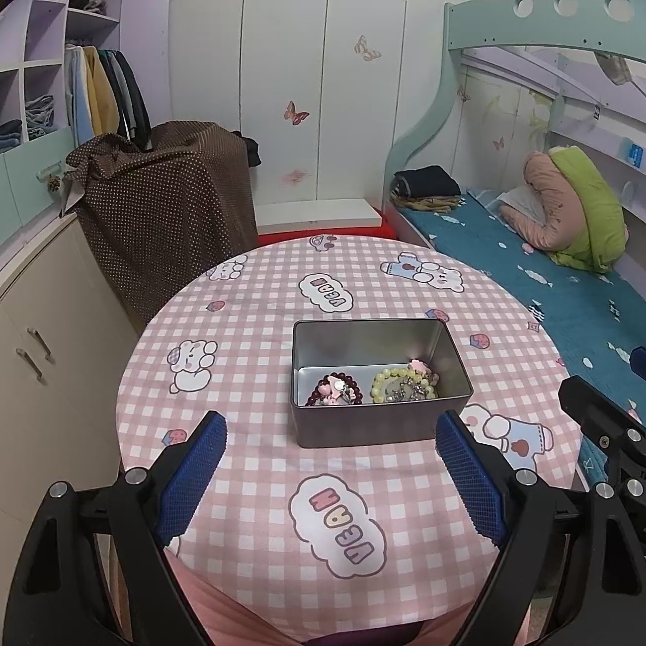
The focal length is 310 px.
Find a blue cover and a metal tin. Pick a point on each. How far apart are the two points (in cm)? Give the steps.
Blue cover: pixel (595, 317), depth ≈ 88.0 cm
Metal tin: pixel (358, 348), depth ≈ 31.3 cm
Difference in the image plane ≈ 100.3 cm
Depth difference = 88.0 - 31.3 = 56.7 cm
Total distance = sqrt(difference in the image plane^2 + depth difference^2) = sqrt(100.3^2 + 56.7^2) = 115.2 cm
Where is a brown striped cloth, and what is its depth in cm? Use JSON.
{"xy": [162, 214], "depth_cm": 76.3}
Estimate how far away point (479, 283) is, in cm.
46.5
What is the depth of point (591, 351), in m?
0.748
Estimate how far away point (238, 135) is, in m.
1.085
